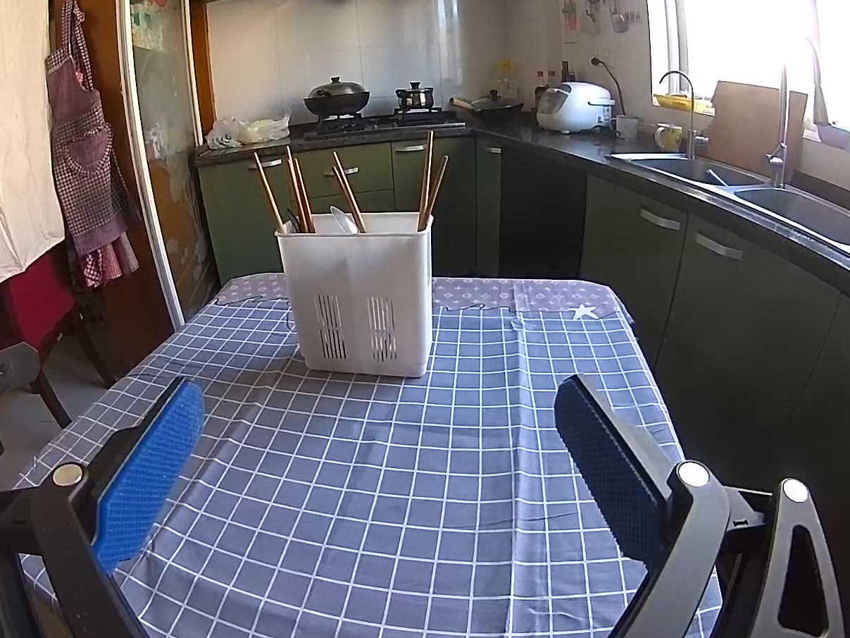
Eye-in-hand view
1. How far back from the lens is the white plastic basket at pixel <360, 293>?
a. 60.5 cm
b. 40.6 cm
b. 40.6 cm
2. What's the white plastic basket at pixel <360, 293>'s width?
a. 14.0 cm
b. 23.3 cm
a. 14.0 cm
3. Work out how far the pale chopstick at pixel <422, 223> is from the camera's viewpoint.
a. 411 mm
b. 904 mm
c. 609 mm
a. 411 mm
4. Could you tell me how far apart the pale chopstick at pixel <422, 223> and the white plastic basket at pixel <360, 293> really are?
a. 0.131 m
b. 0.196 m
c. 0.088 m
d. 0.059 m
c. 0.088 m
